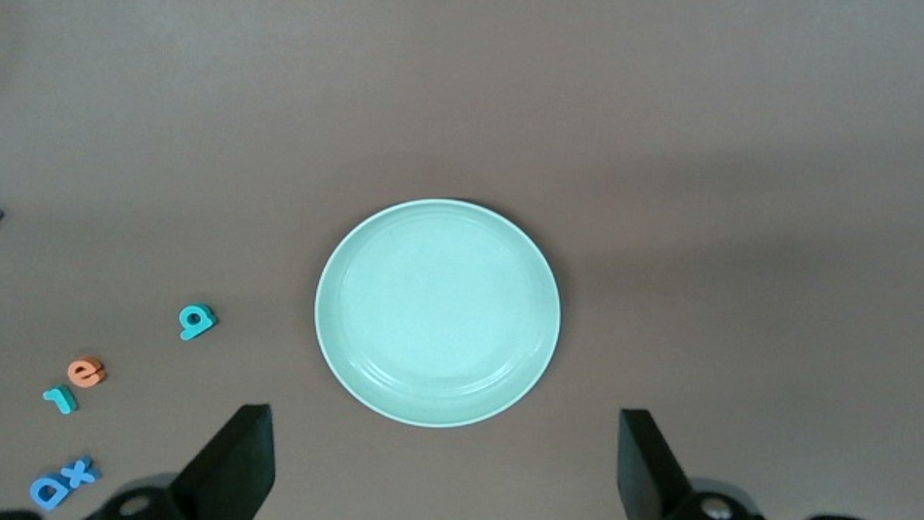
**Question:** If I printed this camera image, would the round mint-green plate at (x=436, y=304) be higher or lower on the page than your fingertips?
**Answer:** higher

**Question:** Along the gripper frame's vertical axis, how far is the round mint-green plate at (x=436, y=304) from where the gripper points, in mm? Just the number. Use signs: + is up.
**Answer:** -60

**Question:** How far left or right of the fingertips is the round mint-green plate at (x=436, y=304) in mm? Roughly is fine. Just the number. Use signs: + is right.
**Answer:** -31

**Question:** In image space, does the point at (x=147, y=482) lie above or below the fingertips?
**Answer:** below

